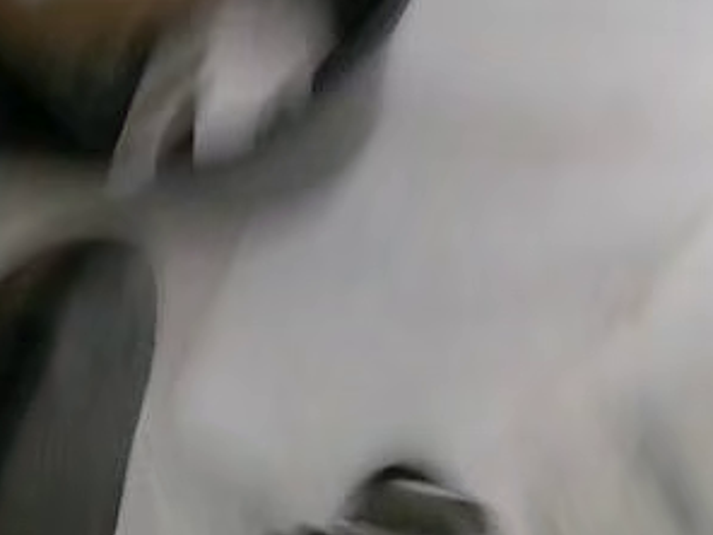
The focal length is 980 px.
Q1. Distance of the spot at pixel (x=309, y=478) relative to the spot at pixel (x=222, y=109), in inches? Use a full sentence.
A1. The vector from the spot at pixel (x=222, y=109) to the spot at pixel (x=309, y=478) has a length of 11.4in.

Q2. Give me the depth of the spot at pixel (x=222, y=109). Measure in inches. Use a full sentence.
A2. Looking through the camera, the spot at pixel (x=222, y=109) is about 17.9in away.

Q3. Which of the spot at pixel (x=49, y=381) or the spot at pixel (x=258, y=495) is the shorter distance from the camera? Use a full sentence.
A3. Comparing the spot at pixel (x=49, y=381) with the spot at pixel (x=258, y=495), the nearer to the camera is the spot at pixel (x=49, y=381).

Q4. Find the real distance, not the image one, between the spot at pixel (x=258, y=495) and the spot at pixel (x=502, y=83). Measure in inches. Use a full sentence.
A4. In the real scene, the spot at pixel (x=258, y=495) and the spot at pixel (x=502, y=83) are separated by 12.6in, point to point.

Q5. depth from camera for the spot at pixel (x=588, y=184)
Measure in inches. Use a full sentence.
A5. By my estimate, the spot at pixel (x=588, y=184) is 25.7in from the camera.

